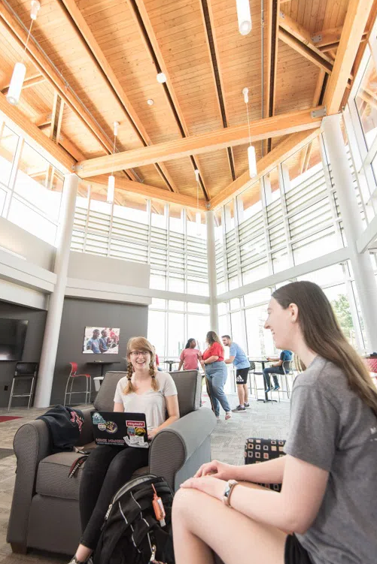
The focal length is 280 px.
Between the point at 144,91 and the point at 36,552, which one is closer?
the point at 36,552

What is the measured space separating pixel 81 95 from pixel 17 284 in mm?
4600

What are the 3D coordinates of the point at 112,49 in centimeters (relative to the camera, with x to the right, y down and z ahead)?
(-150, -457, 550)

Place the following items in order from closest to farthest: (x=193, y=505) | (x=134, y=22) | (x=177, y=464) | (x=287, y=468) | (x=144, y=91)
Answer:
(x=287, y=468), (x=193, y=505), (x=177, y=464), (x=134, y=22), (x=144, y=91)

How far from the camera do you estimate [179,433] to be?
4.85 feet

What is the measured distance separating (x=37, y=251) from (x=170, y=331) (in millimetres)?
4687

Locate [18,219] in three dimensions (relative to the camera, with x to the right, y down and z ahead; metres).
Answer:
(-4.07, -1.49, 6.65)

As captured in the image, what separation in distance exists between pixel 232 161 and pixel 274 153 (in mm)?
1252

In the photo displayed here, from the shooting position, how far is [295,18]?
5238 mm

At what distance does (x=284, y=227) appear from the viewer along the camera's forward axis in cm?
804

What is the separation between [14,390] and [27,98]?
22.6ft

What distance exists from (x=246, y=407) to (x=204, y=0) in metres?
7.47

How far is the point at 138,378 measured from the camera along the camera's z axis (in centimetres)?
211

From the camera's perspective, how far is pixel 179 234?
10704 millimetres

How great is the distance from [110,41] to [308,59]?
4.05 meters

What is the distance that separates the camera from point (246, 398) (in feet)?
19.0

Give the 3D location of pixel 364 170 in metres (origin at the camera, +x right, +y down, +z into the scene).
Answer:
(3.41, -2.17, 5.44)

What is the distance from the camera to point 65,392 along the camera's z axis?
680 centimetres

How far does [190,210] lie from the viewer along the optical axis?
1111cm

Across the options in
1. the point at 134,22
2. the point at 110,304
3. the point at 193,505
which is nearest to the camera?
the point at 193,505

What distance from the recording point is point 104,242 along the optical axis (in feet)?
29.7

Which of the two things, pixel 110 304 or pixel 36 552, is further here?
pixel 110 304

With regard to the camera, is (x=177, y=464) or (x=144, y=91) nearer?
(x=177, y=464)
